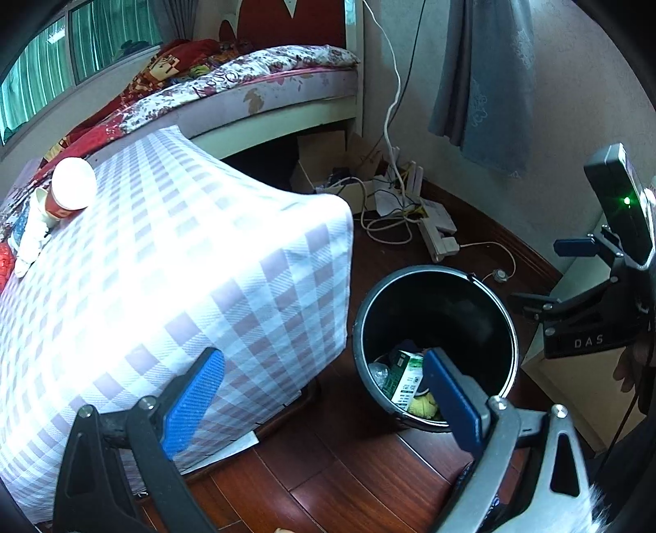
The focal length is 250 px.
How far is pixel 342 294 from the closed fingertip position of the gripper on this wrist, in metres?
0.07

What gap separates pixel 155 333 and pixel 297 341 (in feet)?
0.38

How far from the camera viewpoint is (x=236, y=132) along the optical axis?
0.60m

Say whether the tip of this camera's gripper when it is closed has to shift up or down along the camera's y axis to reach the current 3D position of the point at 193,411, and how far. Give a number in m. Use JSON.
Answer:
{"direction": "down", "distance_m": 0.018}

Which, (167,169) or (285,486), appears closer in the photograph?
(167,169)

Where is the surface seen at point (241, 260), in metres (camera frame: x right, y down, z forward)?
(-0.039, -0.010, 0.121)

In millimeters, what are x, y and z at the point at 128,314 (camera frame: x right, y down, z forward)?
(-97, 18, 99)

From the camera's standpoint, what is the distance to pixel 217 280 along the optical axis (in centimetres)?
11.6

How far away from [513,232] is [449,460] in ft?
2.30

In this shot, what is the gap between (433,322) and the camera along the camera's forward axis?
0.43 metres

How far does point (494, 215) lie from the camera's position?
676mm

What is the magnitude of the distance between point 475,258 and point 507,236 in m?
0.16

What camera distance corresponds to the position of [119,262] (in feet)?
0.40

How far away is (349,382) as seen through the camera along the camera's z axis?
0.49 meters

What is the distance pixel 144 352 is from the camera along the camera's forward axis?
10.0 centimetres

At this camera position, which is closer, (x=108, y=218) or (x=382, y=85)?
(x=108, y=218)

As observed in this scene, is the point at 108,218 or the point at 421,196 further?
the point at 421,196

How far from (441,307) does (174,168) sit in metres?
0.44

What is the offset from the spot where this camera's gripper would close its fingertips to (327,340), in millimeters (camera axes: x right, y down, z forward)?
(7, 24, 109)

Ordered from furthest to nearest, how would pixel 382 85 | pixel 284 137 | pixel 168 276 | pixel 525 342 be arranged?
pixel 284 137 > pixel 382 85 > pixel 525 342 > pixel 168 276

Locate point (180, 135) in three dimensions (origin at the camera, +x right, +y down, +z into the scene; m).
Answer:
(-0.275, -0.284, 0.377)

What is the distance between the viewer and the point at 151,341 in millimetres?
101

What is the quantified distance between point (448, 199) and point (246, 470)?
998 mm

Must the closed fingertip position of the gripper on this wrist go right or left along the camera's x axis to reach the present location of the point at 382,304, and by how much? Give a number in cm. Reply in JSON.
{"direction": "right", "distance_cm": 9.4}

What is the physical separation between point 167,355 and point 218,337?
0.104 ft

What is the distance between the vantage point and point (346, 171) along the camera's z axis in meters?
0.90

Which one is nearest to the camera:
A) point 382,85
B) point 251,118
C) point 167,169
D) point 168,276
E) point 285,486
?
point 168,276
